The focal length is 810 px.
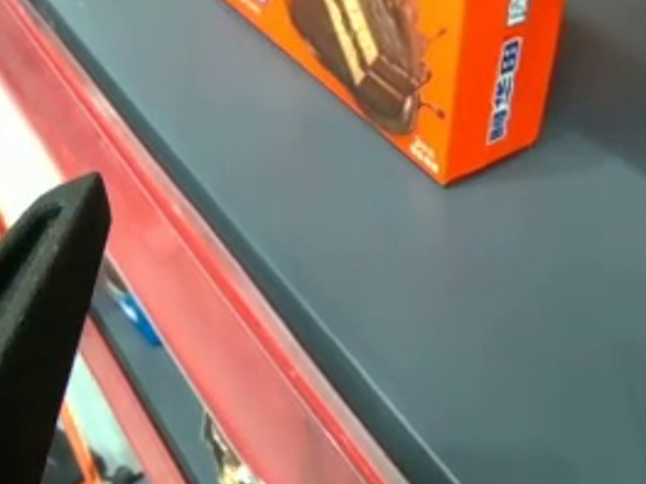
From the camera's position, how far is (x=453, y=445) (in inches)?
8.09

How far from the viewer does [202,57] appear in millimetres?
329

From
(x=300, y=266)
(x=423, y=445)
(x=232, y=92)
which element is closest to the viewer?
(x=423, y=445)

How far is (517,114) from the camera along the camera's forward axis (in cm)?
26.8

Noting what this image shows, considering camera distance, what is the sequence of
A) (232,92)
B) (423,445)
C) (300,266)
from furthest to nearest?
1. (232,92)
2. (300,266)
3. (423,445)

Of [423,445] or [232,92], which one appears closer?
[423,445]

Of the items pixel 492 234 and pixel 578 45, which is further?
pixel 578 45

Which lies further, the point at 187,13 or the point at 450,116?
the point at 187,13

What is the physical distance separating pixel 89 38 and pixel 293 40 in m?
0.090

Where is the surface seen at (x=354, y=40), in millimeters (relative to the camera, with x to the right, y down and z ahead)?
(12, -71, 284)

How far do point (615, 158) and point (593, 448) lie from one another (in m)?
0.117

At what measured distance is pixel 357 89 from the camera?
293 mm

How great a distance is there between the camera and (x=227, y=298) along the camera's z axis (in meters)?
0.250

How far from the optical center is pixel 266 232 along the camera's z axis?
10.24 inches

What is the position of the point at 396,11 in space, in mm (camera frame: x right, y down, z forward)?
(24, -74, 258)

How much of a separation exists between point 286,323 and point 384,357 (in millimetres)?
34

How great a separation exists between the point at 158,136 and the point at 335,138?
0.064 m

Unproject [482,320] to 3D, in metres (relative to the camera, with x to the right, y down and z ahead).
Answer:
(0.047, 0.023, 0.232)

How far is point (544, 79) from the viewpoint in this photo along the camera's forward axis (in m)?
0.264

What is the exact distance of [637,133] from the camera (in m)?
0.287

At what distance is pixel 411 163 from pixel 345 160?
0.023 m

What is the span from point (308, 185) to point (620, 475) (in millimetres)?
134

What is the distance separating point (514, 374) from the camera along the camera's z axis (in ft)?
0.718
